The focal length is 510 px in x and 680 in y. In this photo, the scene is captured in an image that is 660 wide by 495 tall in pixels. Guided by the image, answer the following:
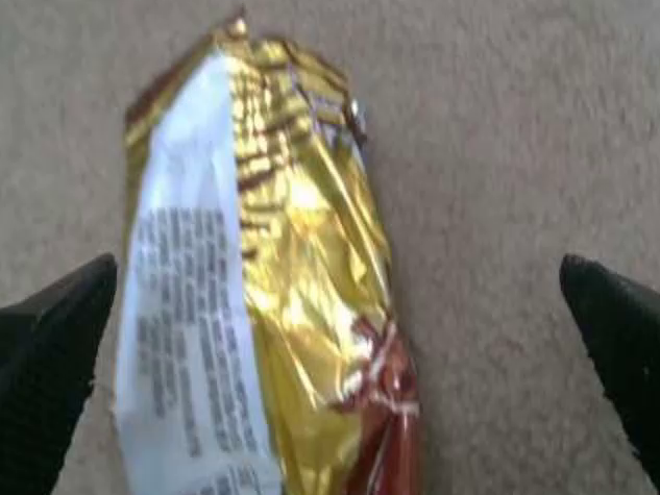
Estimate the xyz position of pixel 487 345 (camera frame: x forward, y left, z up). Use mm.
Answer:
(136, -41, -19)

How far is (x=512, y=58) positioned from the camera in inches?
6.58

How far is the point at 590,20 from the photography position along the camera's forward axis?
17.3 cm

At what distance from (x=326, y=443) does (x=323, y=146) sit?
0.062 m

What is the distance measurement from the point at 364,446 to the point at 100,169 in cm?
10.4

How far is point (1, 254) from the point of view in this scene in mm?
146

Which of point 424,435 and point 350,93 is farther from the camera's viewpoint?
point 350,93

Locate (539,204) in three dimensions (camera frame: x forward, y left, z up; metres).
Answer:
(0.149, -0.059, 0.009)

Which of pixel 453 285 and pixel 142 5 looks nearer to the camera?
pixel 453 285

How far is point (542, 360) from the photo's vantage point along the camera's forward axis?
134 millimetres

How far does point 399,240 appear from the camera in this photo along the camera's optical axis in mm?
146

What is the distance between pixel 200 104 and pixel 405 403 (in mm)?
84

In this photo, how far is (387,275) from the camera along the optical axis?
13.5cm

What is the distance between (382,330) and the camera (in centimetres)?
12.6

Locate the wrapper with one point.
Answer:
(262, 340)

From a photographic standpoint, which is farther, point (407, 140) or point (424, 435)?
point (407, 140)

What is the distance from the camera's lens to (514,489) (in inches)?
4.93

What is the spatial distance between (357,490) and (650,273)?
0.092 meters
